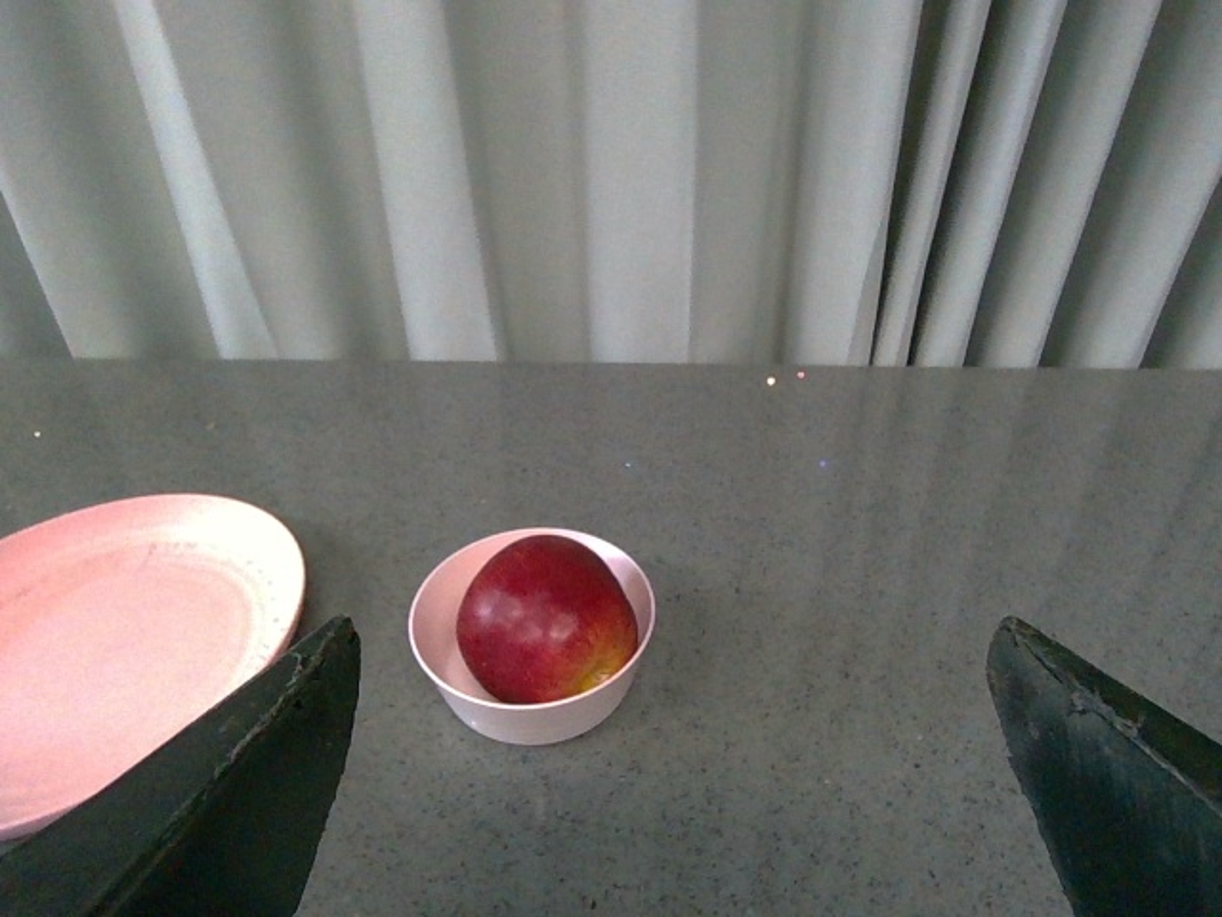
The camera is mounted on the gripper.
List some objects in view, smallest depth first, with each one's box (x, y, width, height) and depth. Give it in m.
pink bowl: [409, 527, 246, 218]; 0.396 m
pink plate: [0, 495, 306, 346]; 0.430 m
white curtain: [0, 0, 1222, 369]; 0.617 m

